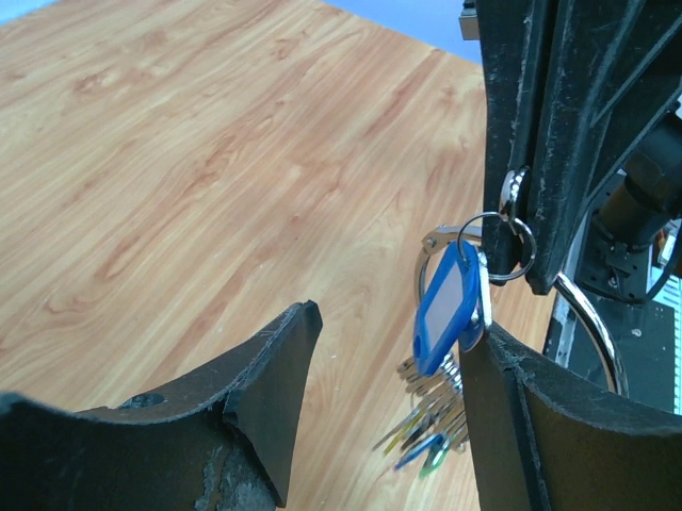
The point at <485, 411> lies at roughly 10.4 cm from the camera.
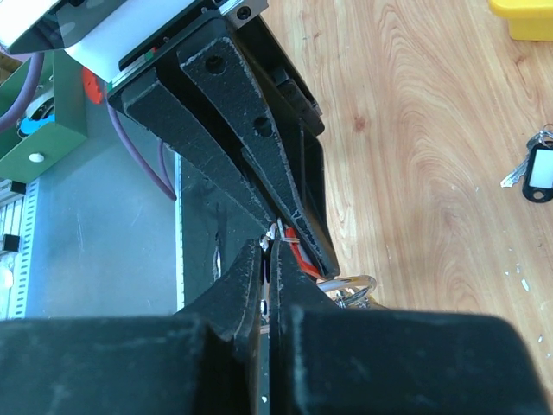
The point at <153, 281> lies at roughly 46.3 cm from the camera.
